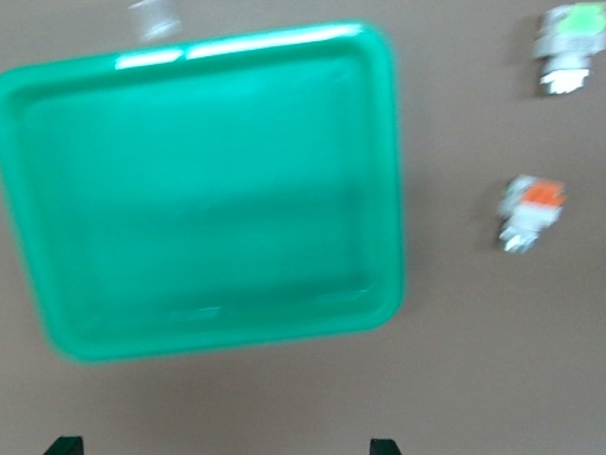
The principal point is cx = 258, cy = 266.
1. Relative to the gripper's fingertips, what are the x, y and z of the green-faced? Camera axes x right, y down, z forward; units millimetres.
257, -239, 216
